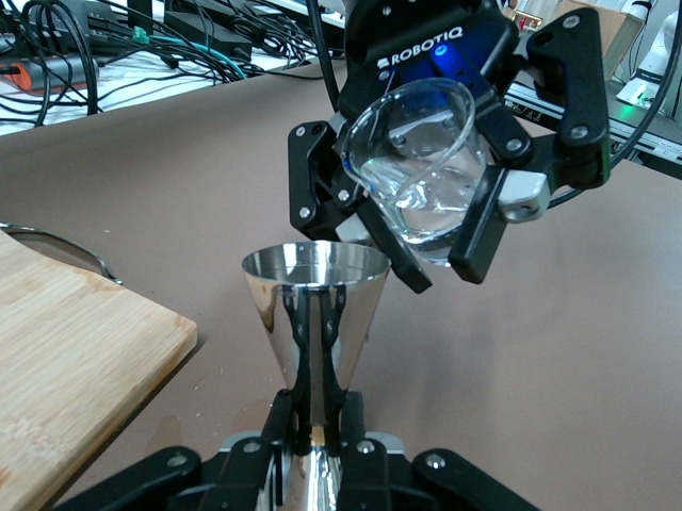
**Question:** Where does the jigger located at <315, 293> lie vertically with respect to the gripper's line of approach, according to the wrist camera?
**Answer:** 0.056 m up

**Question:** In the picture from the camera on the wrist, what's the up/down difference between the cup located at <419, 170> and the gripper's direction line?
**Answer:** 0.099 m up

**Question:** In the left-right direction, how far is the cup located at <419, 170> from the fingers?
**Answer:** 0.042 m to the right

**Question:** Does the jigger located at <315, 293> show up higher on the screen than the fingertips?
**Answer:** yes

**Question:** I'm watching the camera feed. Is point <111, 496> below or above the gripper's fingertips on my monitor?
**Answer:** below

